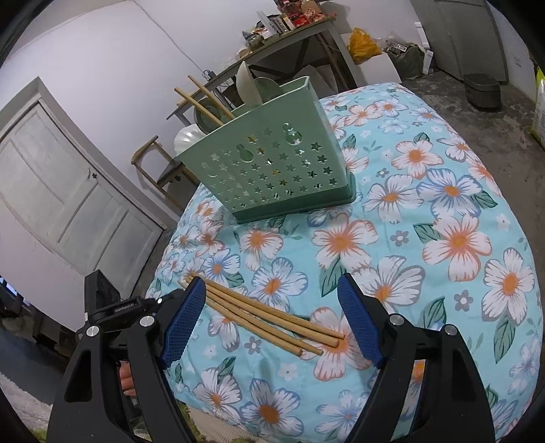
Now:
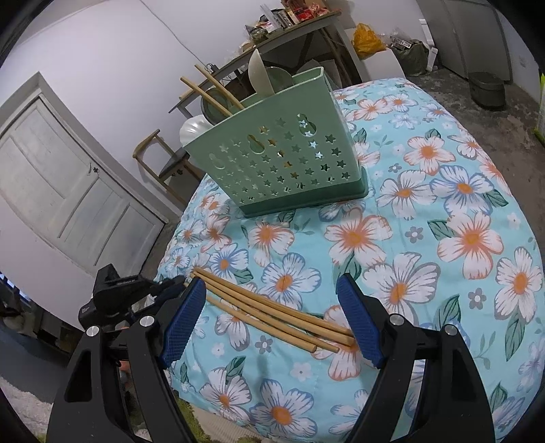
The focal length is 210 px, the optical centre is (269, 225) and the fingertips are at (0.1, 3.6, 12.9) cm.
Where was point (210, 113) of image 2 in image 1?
[203, 122]
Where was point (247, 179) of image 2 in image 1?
[238, 186]
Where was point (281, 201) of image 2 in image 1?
[272, 207]
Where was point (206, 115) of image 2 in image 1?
[200, 125]
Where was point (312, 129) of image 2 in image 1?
[299, 137]
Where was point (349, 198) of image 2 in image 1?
[337, 203]
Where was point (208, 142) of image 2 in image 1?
[201, 152]
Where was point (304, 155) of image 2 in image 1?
[291, 162]
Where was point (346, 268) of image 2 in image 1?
[331, 271]
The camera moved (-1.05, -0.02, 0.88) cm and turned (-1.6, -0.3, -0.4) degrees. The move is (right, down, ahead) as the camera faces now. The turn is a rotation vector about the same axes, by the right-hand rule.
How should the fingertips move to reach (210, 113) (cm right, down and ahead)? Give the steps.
Match in image 1: (203, 122)
Lens distortion: too large to triangulate
Depth by eye ≈ 23.7 cm
Right of the camera ≈ -7.7 cm
Down from the camera ≈ -14.5 cm
From the fingertips = (right, down, depth) - fingertips = (-7.7, -14.5, 23.7) - (0.1, 3.6, 12.9) = (-7.8, -18.1, 10.8) cm
Between the fingers? no
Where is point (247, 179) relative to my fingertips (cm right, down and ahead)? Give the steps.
Match in image 1: (238, 186)
Lens distortion: small
Without the rotation = (238, 186) rotated by (1.6, 0.3, 0.4) degrees = (239, 180)
Parallax in x = 239 - 247 = -8 px, too small to triangulate
Depth by eye ≈ 25.3 cm
Right of the camera ≈ -2.8 cm
Down from the camera ≈ -5.6 cm
From the fingertips = (right, down, depth) - fingertips = (-2.8, -5.6, 25.3) - (0.1, 3.6, 12.9) = (-2.9, -9.2, 12.4) cm
Between the fingers? no
